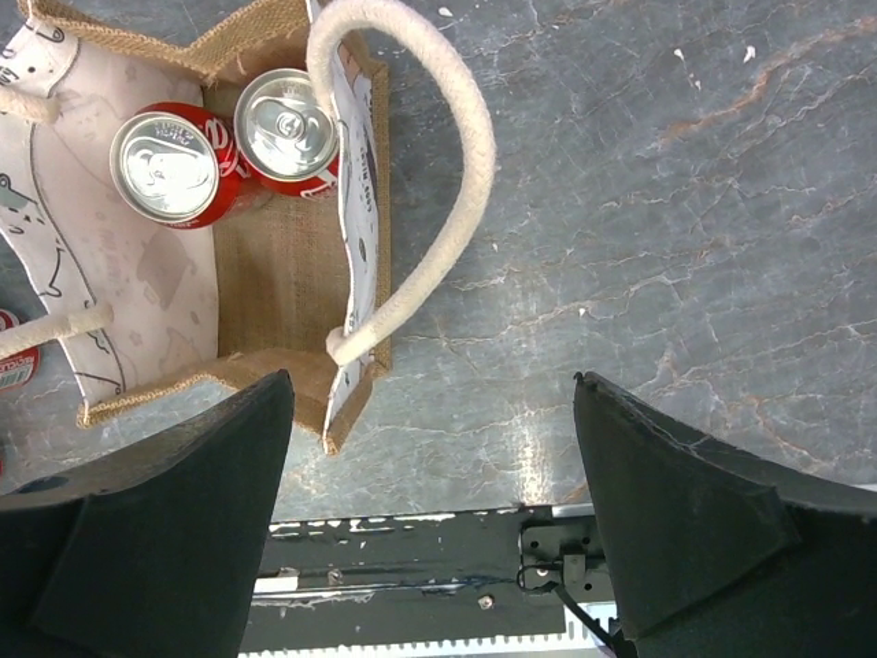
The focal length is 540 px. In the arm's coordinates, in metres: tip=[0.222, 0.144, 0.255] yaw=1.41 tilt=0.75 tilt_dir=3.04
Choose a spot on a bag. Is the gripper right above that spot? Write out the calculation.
Bag: at (303, 274)
Going straight down, the gripper lands at: (451, 307)
Offset right in the image ≈ -0.107 m
Offset up in the image ≈ 0.024 m
Image right, in the arm's axes = (cos(yaw), sin(yaw)) = (cos(1.41), sin(1.41)) = (0.160, 0.987)
Image up, in the arm's axes = (-sin(yaw), cos(yaw)) = (-0.987, 0.160)
Move = offset right · image right + offset up · image up = -0.107 · (0.160, 0.987) + 0.024 · (-0.987, 0.160) = (-0.041, -0.102) m
New position = tip + move = (0.222, 0.144) + (-0.041, -0.102) = (0.181, 0.042) m
Distance to move = √((-0.041)² + (-0.102)²) = 0.110 m
Lined up (within 0.02 m)? 0.110 ≥ 0.02, so no
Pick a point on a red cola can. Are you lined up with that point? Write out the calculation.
Red cola can: at (178, 167)
Going straight down, the gripper lands at: (451, 307)
Offset right in the image ≈ -0.134 m
Offset up in the image ≈ 0.082 m
Image right, in the arm's axes = (cos(yaw), sin(yaw)) = (cos(1.41), sin(1.41)) = (0.160, 0.987)
Image up, in the arm's axes = (-sin(yaw), cos(yaw)) = (-0.987, 0.160)
Move = offset right · image right + offset up · image up = -0.134 · (0.160, 0.987) + 0.082 · (-0.987, 0.160) = (-0.102, -0.119) m
New position = tip + move = (0.222, 0.144) + (-0.102, -0.119) = (0.120, 0.025) m
Distance to move = √((-0.102)² + (-0.119)²) = 0.157 m
Lined up (within 0.02 m)? 0.157 ≥ 0.02, so no
